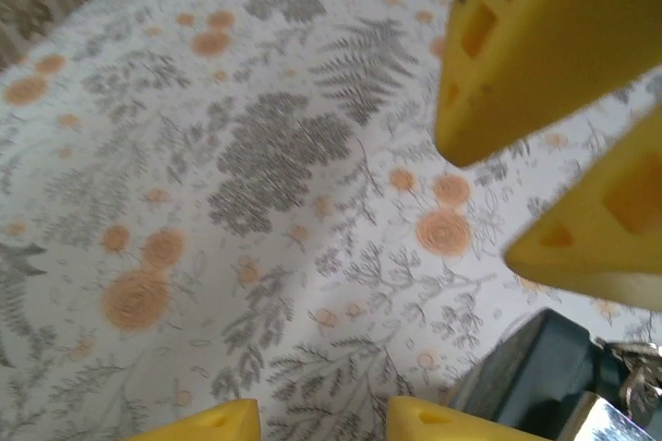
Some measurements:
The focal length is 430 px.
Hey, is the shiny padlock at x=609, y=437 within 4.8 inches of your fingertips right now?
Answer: yes
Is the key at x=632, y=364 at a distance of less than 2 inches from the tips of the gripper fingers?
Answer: no
